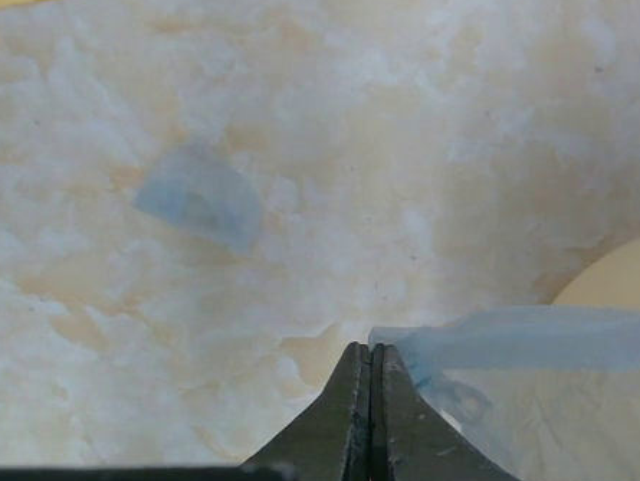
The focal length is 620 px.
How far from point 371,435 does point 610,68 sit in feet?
0.93

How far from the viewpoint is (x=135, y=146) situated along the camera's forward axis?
11.70 inches

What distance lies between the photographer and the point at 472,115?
1.008 ft

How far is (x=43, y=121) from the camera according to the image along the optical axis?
0.29m

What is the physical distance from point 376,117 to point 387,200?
0.04 metres

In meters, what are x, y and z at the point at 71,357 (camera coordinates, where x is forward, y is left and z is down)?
(0.294, 0.115, 0.055)

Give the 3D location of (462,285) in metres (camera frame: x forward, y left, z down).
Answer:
(0.306, -0.072, 0.023)

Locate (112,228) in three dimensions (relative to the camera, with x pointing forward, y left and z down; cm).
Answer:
(29.6, 9.5, -0.5)

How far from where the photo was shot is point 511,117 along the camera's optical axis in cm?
30.8

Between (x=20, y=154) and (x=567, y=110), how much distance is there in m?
0.26

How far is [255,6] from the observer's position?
0.30 m

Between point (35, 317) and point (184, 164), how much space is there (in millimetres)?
98

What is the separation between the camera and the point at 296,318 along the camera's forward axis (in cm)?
30.1

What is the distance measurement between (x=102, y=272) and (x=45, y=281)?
26 mm

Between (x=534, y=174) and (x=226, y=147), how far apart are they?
152mm

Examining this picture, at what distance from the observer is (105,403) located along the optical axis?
29.5cm

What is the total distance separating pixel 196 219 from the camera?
0.980 feet

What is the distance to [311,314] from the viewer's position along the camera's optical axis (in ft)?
0.99
